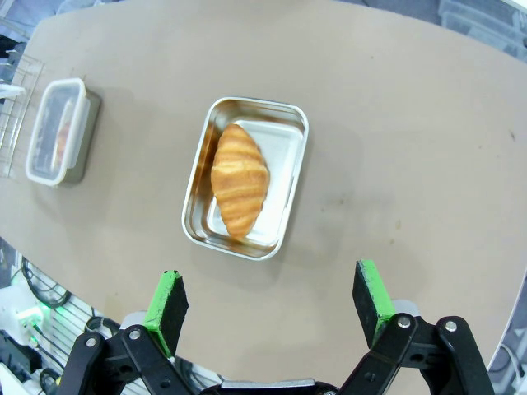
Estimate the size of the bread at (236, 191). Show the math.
Physical size ≈ 12.5 cm
Edges: (227, 231), (249, 135)
Size in the image = √((249 − 227)² + (231 − 135)²) = 98 px
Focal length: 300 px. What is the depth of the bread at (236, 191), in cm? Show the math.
Distance from the camera = focal length × physical size / size in the image = 300 × 12.5 / 98 = 38.3 cm
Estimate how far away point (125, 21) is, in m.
0.471
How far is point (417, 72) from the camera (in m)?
0.350
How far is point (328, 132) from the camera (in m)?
0.376
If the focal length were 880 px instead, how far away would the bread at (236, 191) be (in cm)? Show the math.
Distance from the camera = focal length × physical size / size in the image = 880 × 12.5 / 98 = 112.2 cm
